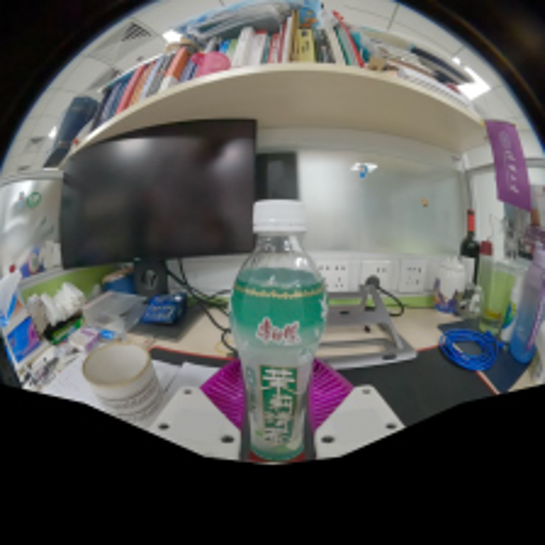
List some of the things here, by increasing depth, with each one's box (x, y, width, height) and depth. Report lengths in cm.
white ceramic mug: [83, 343, 80, 83]; 18.8 cm
gray laptop stand: [319, 285, 97, 85]; 30.8 cm
black monitor: [61, 119, 194, 149]; 39.6 cm
blue snack packet: [141, 292, 46, 32]; 42.7 cm
white power socket: [399, 260, 27, 34]; 47.3 cm
white power socket: [360, 260, 37, 30]; 48.0 cm
white power socket: [316, 260, 32, 32]; 49.7 cm

